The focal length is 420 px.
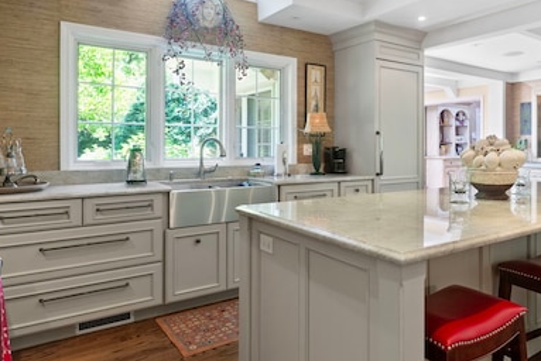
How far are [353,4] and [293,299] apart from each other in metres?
3.04

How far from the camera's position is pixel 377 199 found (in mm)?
2300

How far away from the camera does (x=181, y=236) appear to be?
10.3 feet

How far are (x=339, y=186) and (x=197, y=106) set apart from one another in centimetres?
151

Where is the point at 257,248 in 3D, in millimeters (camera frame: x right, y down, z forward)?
(-46, 304, 1969)

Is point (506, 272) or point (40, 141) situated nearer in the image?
point (506, 272)

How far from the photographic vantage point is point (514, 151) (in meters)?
2.17

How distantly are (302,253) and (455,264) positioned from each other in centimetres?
75

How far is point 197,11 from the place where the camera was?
11.8ft

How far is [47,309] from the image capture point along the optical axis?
9.23ft

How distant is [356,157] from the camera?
14.2 ft

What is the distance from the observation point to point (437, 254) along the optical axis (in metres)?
1.22

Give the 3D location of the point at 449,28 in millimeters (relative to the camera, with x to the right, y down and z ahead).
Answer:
(1811, -1533, 3938)

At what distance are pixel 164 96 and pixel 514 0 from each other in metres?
3.03

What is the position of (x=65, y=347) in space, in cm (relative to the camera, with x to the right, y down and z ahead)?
(-120, 99, 282)

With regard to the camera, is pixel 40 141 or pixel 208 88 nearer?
pixel 40 141

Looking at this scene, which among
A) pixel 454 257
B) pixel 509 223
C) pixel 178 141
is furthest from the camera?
pixel 178 141

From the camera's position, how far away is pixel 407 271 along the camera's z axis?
47.3 inches

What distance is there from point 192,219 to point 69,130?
3.93ft

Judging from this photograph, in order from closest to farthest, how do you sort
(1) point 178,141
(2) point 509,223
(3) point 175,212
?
(2) point 509,223 < (3) point 175,212 < (1) point 178,141

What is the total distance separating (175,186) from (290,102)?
1.58 m

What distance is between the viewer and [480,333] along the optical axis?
1376 millimetres
